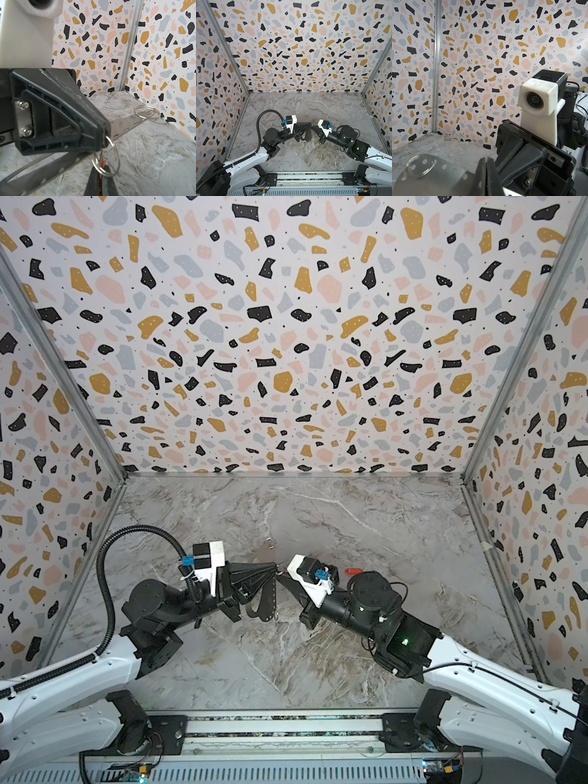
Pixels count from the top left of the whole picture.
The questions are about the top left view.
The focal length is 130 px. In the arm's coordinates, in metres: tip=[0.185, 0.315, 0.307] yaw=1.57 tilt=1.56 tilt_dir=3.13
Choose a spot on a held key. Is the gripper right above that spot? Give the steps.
Held key: at (101, 174)
Spot straight below the gripper: (99, 172)
Gap right in the image ~ 0.000 m
Gap up in the image ~ -0.008 m
Image right, in the arm's axes = (cos(yaw), sin(yaw)) = (cos(1.57), sin(1.57)) = (0.001, 1.000)
Image up, in the arm's axes = (-sin(yaw), cos(yaw)) = (-1.000, 0.001)
Move = gap right * image right + gap up * image up = 0.000 * (0.001, 1.000) + (-0.008) * (-1.000, 0.001) = (0.008, 0.000) m
Target = tip + move = (0.185, 0.315) + (0.008, 0.000) = (0.193, 0.315) m
Length of the move = sqrt(0.008**2 + 0.000**2) = 0.008 m
Lined up (within 0.02 m)? 0.008 < 0.02, so yes
